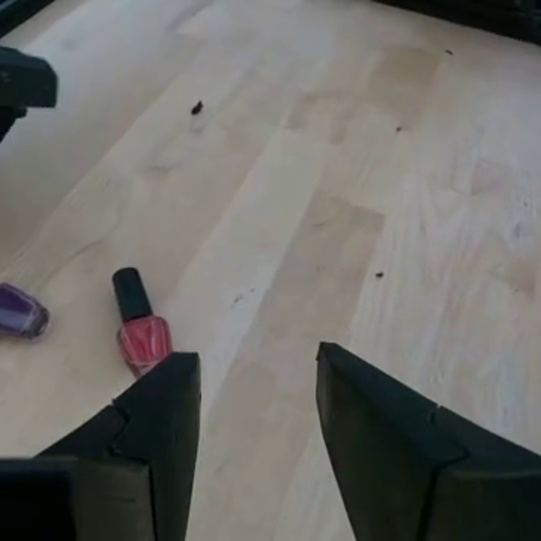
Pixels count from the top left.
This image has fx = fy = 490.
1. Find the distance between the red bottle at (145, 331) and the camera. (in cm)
23.6
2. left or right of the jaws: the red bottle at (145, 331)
left
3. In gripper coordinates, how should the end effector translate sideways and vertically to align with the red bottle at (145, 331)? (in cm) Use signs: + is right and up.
-4.3, -5.0
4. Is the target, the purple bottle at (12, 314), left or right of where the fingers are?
left
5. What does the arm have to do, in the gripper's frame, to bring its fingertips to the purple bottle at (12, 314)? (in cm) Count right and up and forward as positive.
-10.8, -4.4, 12.0
